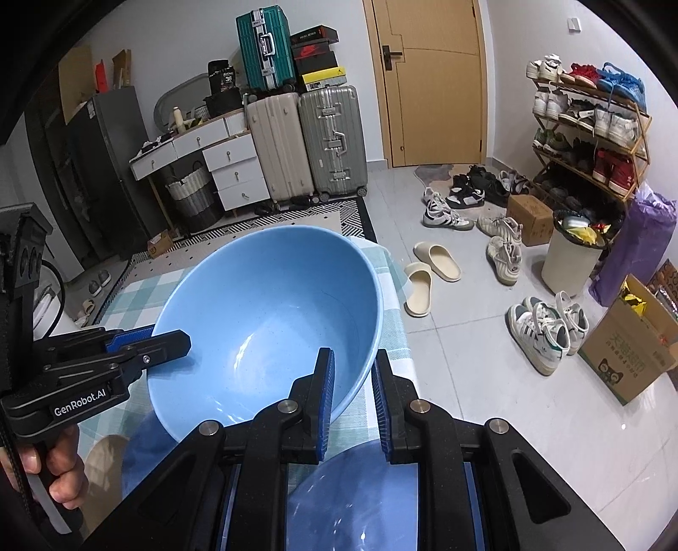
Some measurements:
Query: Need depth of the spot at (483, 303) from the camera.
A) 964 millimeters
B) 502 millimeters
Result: A
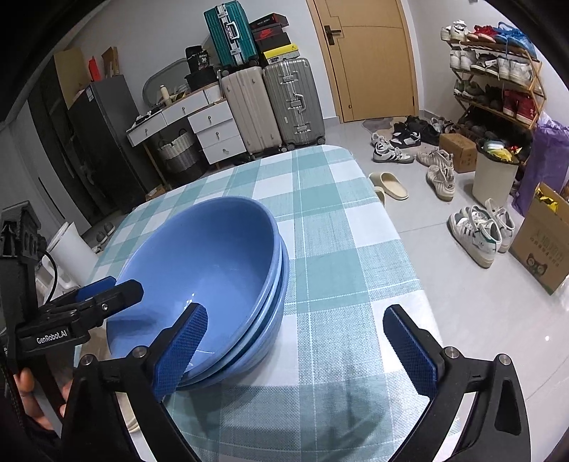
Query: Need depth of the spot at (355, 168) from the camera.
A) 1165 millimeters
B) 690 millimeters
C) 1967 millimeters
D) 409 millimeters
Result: D
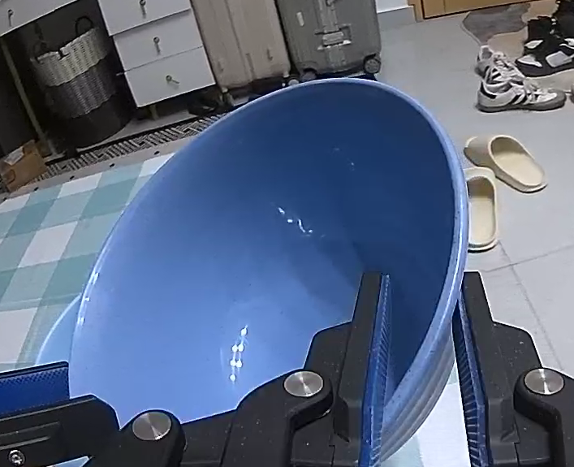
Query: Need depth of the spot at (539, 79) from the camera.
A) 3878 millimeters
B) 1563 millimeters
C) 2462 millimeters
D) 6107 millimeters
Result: B
